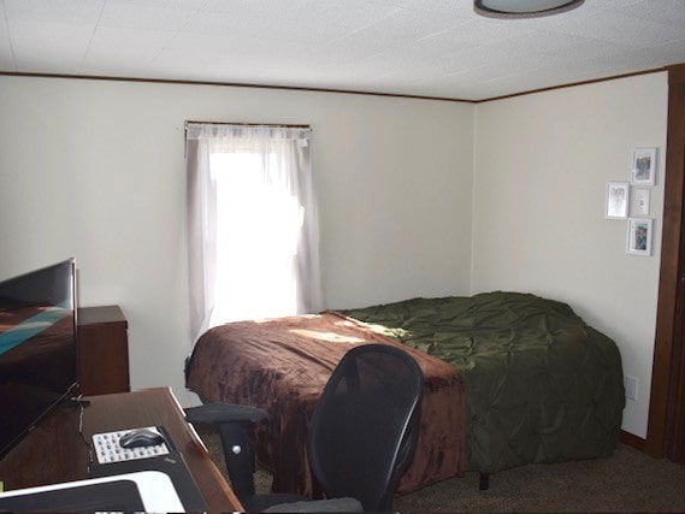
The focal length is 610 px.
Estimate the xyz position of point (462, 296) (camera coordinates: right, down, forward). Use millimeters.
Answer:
(1001, 331, 5115)

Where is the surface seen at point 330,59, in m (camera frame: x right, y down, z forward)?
(-0.07, -1.10, 3.39)

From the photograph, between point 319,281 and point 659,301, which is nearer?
point 659,301

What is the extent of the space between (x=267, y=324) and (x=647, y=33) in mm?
2710

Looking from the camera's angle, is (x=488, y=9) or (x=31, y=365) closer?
(x=31, y=365)

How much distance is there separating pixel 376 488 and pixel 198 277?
8.74 ft

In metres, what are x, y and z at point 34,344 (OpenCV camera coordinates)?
(-0.92, 0.26, 1.80)

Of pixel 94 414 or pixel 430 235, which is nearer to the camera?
pixel 94 414

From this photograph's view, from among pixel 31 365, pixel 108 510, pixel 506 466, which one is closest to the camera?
pixel 108 510

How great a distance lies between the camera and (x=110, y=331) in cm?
362

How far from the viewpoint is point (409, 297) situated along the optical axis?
510cm

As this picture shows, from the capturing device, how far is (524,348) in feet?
11.4

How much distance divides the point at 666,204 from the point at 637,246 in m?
0.32

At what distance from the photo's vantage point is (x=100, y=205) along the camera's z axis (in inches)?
158

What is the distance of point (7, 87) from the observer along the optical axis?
3.71 m

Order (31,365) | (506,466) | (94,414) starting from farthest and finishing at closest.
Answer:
(506,466)
(94,414)
(31,365)

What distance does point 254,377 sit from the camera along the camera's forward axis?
3.20m

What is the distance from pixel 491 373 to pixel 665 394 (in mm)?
1242

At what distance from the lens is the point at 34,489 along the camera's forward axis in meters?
1.33

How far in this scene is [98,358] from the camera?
3630 millimetres

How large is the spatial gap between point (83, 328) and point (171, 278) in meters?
0.80

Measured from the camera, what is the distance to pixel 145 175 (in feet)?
13.5

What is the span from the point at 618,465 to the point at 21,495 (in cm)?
334
